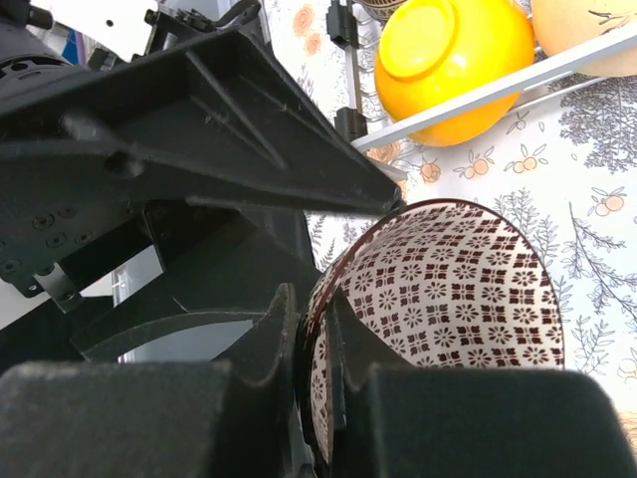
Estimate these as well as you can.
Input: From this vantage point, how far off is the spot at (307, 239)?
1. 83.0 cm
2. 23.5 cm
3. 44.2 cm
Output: 3. 44.2 cm
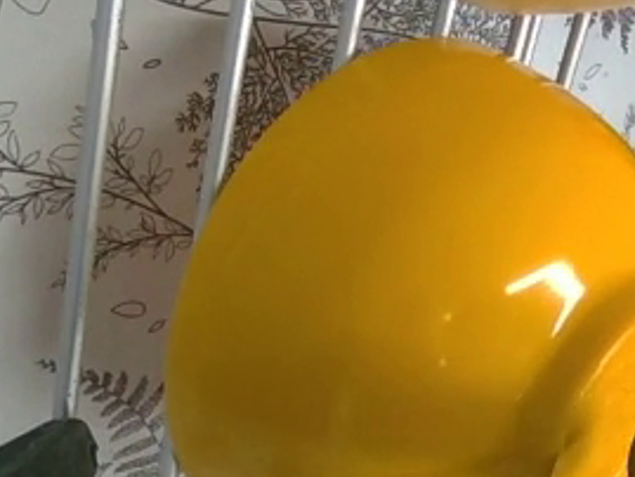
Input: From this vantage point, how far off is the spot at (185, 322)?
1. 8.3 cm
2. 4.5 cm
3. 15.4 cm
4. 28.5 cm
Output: 3. 15.4 cm
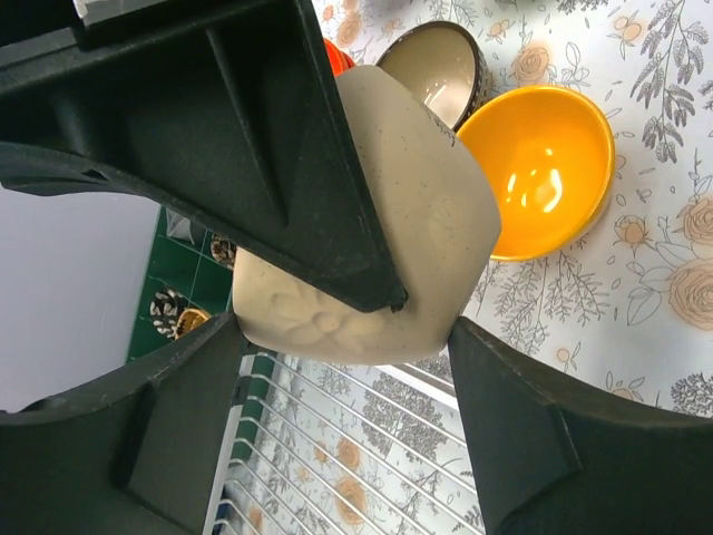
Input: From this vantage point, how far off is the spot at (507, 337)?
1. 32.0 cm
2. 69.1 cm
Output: 1. 32.0 cm
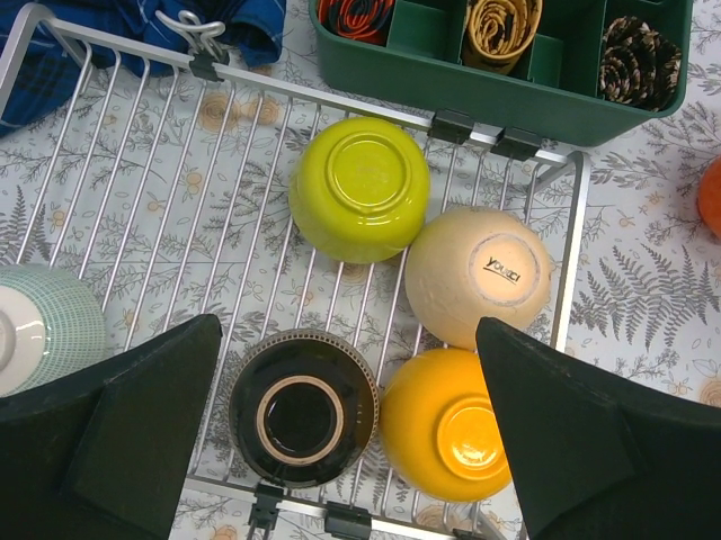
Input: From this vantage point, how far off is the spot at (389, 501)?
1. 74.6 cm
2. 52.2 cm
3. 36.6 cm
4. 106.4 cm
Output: 3. 36.6 cm
